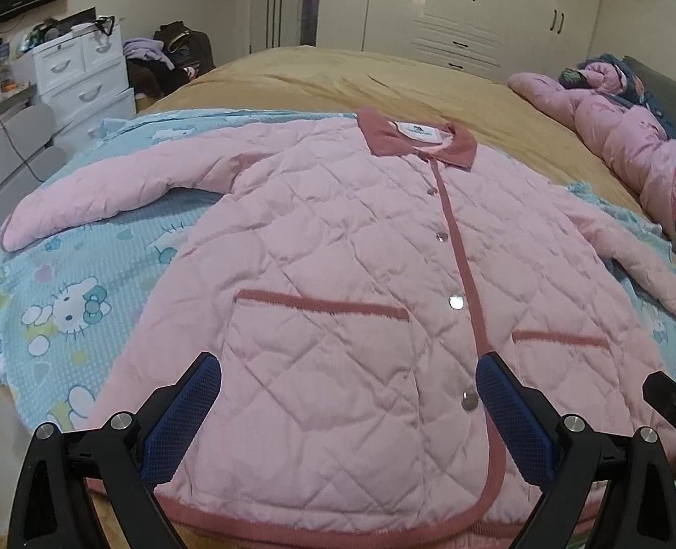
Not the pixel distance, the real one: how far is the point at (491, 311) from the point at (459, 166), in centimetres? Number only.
30.4
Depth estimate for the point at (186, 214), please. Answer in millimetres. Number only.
361
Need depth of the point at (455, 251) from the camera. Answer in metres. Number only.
0.327
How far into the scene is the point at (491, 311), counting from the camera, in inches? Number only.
10.6
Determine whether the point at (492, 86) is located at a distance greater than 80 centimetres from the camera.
Yes.
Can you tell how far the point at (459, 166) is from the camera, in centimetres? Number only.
47.5
